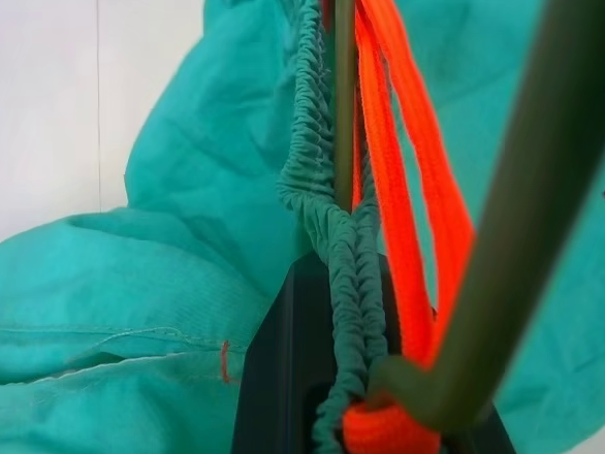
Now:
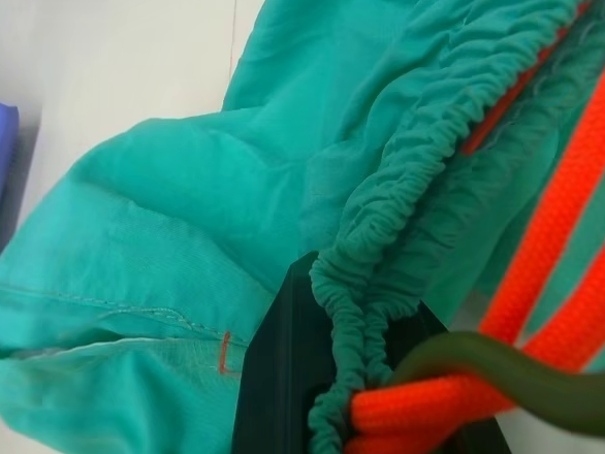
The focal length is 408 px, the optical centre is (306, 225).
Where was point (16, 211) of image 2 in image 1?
out of view
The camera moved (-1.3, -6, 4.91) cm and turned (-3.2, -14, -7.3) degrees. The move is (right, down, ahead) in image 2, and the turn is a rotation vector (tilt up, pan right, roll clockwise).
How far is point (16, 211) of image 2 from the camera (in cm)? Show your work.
In image 1: out of view, so can't triangulate
Depth by eye: about 32.5 cm
